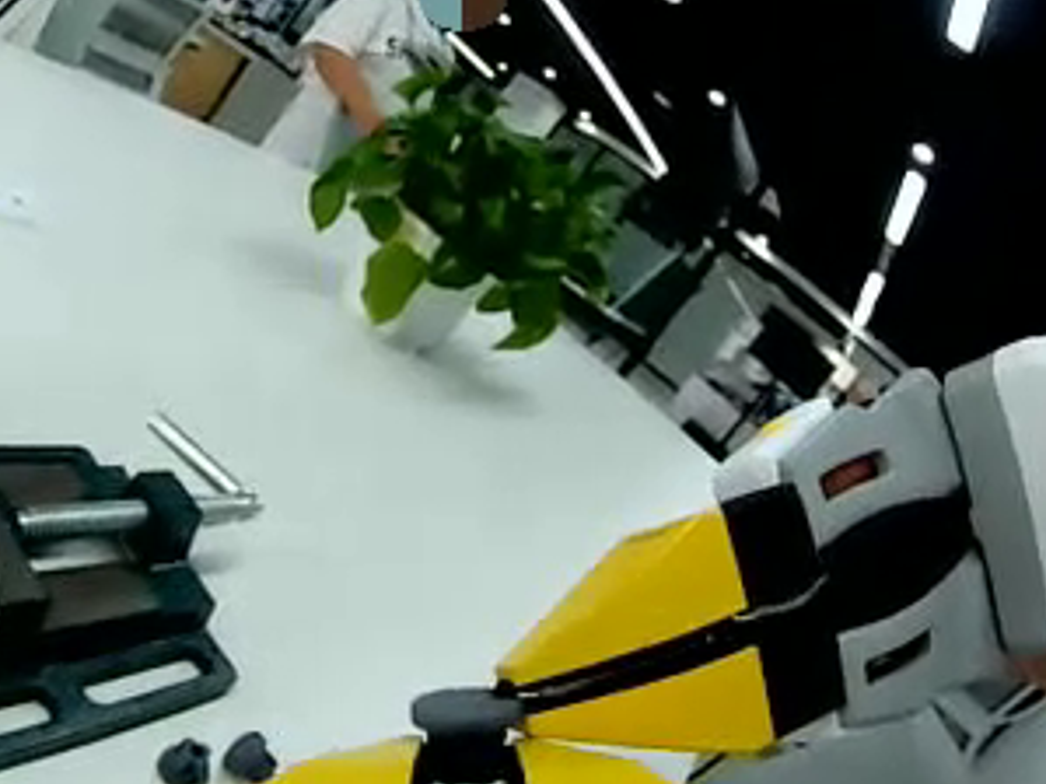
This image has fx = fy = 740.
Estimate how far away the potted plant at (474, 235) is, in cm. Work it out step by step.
Actual size ≈ 29.1 cm
Edges: (352, 151), (562, 296)
Size in pixels = √((562 - 352)² + (296 - 151)²) = 255 px
Depth = focal length · actual size / size in pixels = 740 · 29.1 / 255 = 84.4 cm
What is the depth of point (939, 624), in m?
0.142
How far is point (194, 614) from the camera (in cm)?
26.9
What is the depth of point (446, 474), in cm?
61.7
